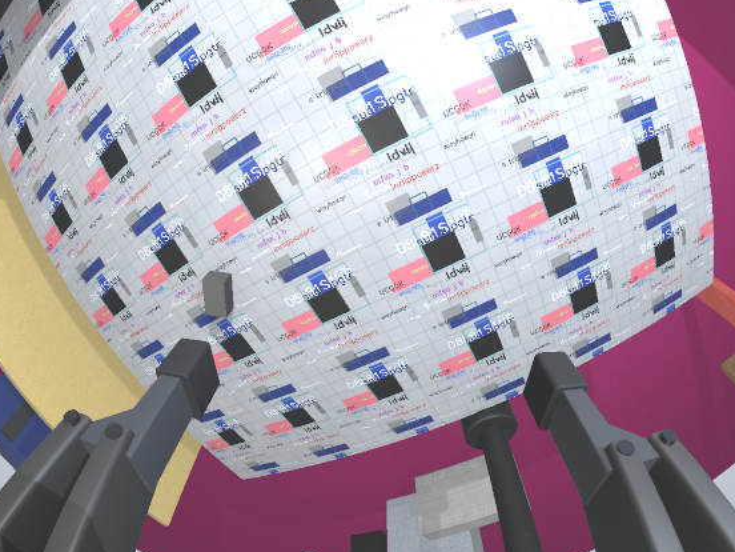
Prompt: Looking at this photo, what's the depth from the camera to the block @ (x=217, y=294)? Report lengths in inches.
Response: roughly 15.9 inches

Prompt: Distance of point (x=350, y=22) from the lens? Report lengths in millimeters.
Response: roughly 295 millimeters

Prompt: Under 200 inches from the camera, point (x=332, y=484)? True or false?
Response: true

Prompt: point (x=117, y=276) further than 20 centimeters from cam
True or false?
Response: true

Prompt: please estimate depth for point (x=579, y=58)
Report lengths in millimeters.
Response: roughly 293 millimeters

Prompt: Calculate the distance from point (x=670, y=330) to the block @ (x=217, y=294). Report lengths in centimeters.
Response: roughly 184.2 centimeters

